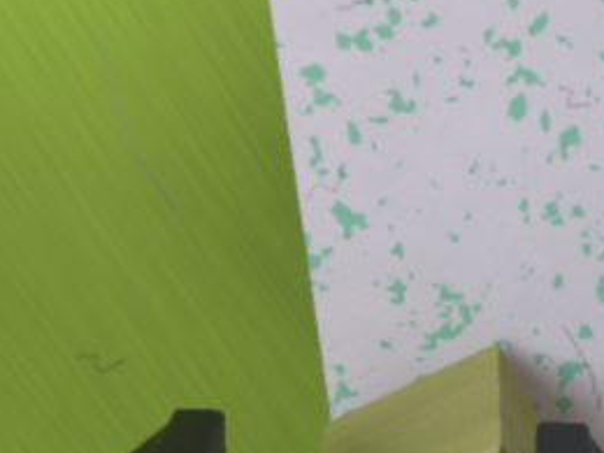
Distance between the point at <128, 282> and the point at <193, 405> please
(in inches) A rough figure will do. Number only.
1
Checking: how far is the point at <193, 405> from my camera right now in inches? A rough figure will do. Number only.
7
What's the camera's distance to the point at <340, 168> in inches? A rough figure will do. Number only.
6
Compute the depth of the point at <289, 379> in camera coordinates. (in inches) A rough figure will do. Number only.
7
